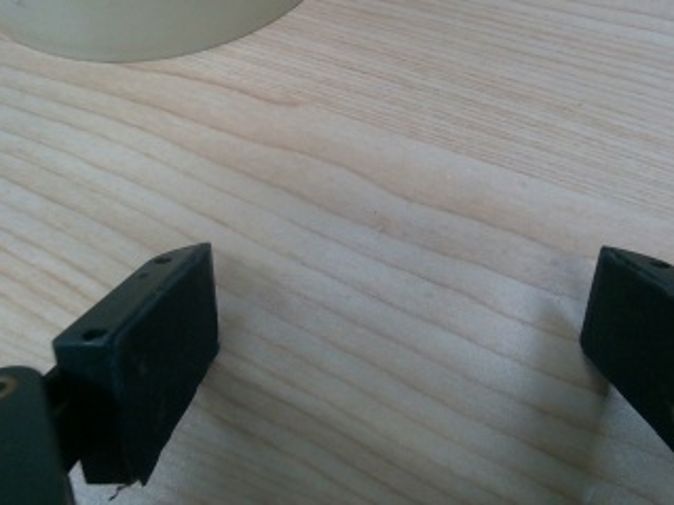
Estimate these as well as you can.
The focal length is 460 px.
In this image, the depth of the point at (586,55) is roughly 13.9 cm.
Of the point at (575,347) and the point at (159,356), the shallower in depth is the point at (159,356).
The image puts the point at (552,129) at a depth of 12.6 cm.
